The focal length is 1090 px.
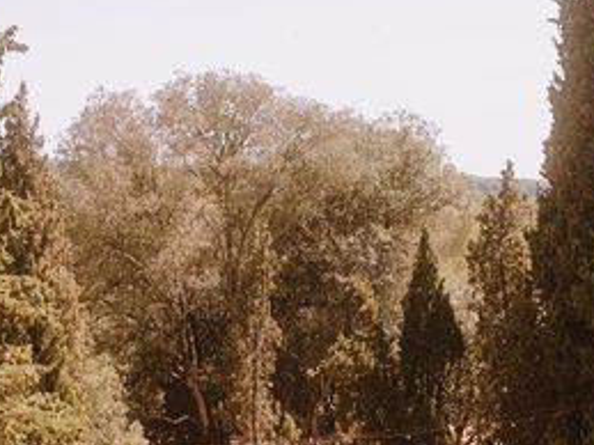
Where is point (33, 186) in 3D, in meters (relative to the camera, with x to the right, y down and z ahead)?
(-7.24, -0.99, 29.29)

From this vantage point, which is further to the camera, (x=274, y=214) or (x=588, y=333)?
(x=274, y=214)

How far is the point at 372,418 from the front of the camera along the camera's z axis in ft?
77.1

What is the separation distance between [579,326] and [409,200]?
726 inches

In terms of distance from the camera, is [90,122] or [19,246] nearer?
[19,246]

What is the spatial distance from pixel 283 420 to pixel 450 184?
13.6 meters

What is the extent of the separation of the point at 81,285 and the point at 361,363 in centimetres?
1372

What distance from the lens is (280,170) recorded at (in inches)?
1324

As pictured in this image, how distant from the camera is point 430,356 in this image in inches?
936

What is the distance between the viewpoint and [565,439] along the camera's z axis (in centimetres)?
1959

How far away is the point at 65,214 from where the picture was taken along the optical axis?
32.5 meters

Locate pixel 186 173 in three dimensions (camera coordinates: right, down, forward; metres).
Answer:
(-3.43, -1.53, 33.71)

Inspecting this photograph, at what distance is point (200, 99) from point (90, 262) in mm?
6387

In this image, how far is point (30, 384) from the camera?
78.4 ft

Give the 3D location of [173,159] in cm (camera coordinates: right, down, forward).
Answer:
(-384, -195, 3351)

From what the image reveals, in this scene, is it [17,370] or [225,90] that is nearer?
[17,370]

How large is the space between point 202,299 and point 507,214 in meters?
12.7

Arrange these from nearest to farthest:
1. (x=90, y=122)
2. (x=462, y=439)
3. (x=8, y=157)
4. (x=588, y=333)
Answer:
(x=588, y=333)
(x=462, y=439)
(x=8, y=157)
(x=90, y=122)

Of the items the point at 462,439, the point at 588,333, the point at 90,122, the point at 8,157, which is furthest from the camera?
the point at 90,122

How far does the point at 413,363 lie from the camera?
23.8 m

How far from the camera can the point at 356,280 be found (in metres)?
25.3

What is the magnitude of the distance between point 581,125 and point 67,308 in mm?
14781

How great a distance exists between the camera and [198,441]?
1482 inches
